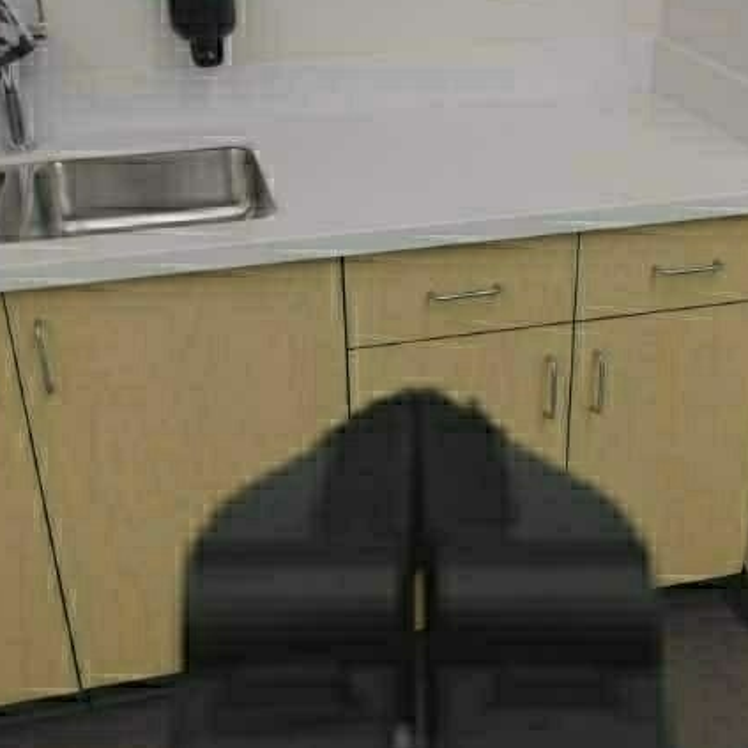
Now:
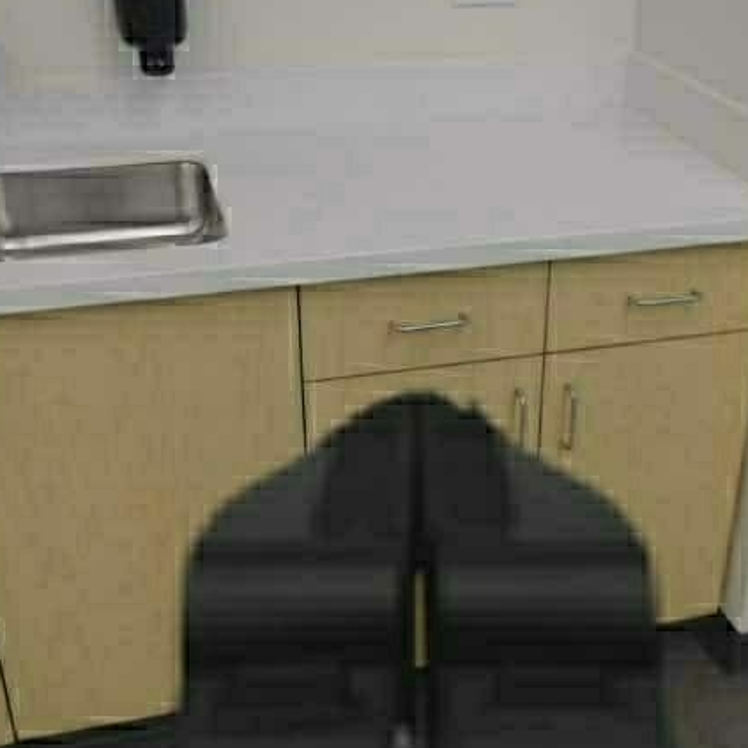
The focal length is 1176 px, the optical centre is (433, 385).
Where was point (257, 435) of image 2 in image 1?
[304, 399]
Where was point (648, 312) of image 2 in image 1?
[673, 281]
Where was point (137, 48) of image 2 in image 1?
[189, 41]
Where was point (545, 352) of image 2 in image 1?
[575, 321]
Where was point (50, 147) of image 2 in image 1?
[108, 134]
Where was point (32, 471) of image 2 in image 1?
[97, 432]
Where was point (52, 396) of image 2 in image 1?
[115, 362]
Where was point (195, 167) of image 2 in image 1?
[243, 152]
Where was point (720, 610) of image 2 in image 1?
[746, 569]
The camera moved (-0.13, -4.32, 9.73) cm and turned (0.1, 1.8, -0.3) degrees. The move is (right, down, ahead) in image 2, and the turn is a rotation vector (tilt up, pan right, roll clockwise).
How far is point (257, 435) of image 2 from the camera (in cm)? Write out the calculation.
Match in image 1: (304, 399)
Lens distortion: small
With the camera's turn undone = (304, 399) rotated by (-0.1, -1.8, 0.3) degrees = (266, 400)
Parallax in y = 400 - 435 = -35 px
Pixels from centre = 400 - 385 = 15 px
Depth = (focal length * move down - pixels from centre * move ahead) / parallax = (1176 * (-4.32) - 15 * 9.73) / (-35) = (-5080.32 - 145.95) / (-35) = -5226.27 / (-35) = 149.3 cm
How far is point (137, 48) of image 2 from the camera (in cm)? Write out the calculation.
Match in image 1: (189, 41)
Lens distortion: small
With the camera's turn undone = (189, 41) rotated by (-0.1, -1.8, 0.3) degrees = (152, 39)
Parallax in x = 152 - 137 = 15 px
Pixels from centre = 152 - 433 = -281 px
Depth = (focal length * move right - pixels from centre * move ahead) / parallax = (1176 * (-0.13) - (-281) * 9.73) / 15 = (-152.88 - (-2734.13)) / 15 = 2581.25 / 15 = 172.1 cm
